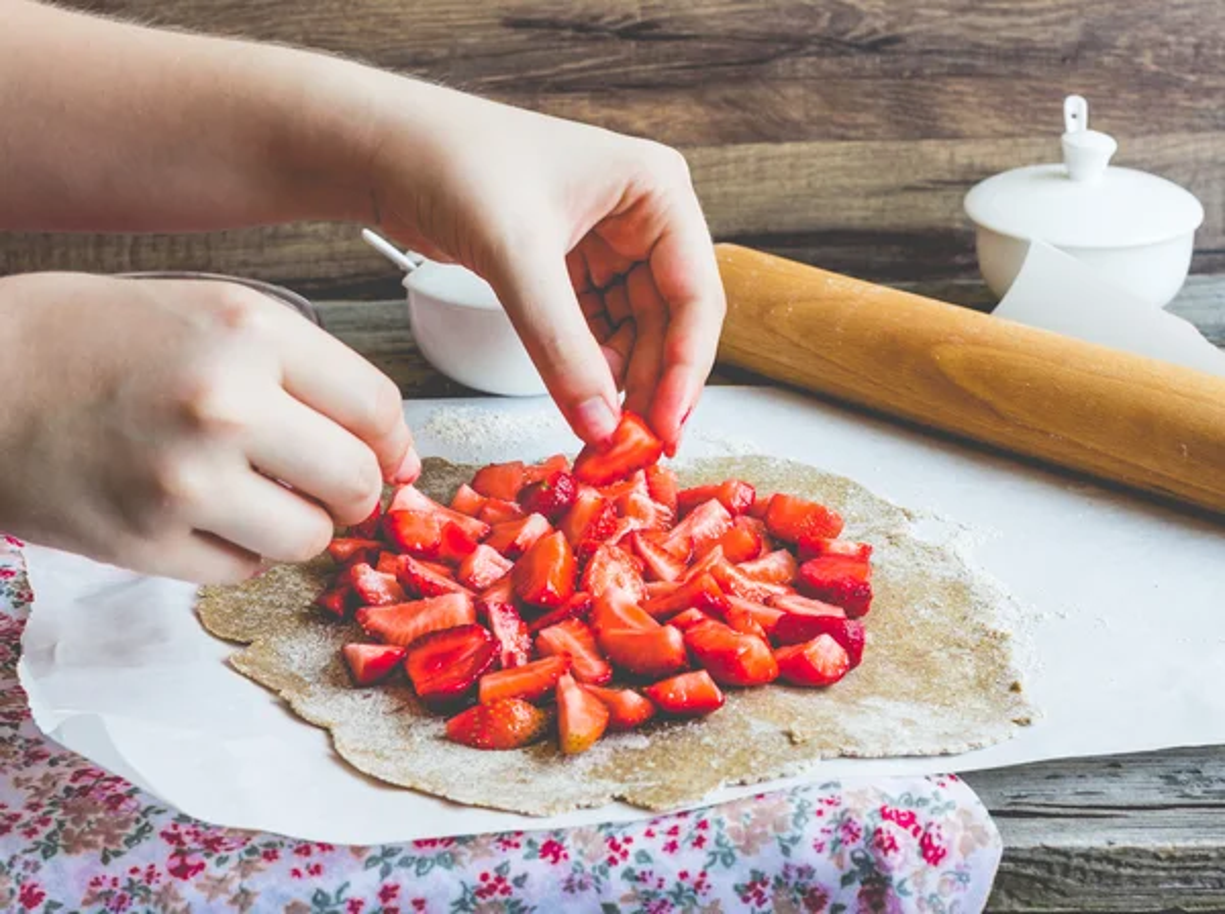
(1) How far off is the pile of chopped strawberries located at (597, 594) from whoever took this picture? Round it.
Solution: I'd estimate 87 centimetres.
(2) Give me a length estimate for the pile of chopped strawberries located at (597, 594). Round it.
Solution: close to 21 centimetres
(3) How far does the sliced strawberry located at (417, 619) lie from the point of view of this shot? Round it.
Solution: The depth is 86 centimetres.
